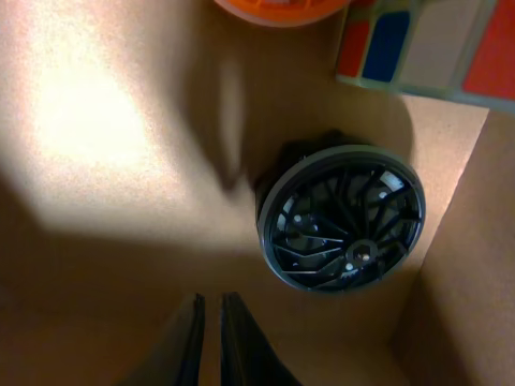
How far are the tips of the gripper jaws from the ribbed orange toy at 276,17? In inches, please.
3.1
